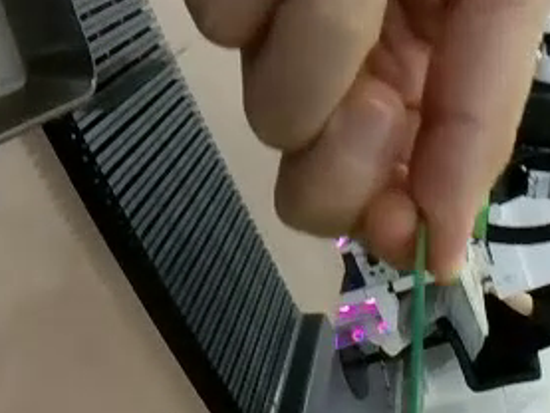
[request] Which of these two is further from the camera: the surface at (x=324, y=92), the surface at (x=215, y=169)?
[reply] The surface at (x=215, y=169).
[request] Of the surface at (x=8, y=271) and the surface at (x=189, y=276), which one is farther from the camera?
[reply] The surface at (x=189, y=276).
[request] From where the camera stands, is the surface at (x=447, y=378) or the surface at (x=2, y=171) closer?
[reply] The surface at (x=2, y=171).
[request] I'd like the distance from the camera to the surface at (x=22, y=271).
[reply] 382 millimetres.
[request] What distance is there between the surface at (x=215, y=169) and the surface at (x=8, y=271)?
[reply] 261 millimetres.
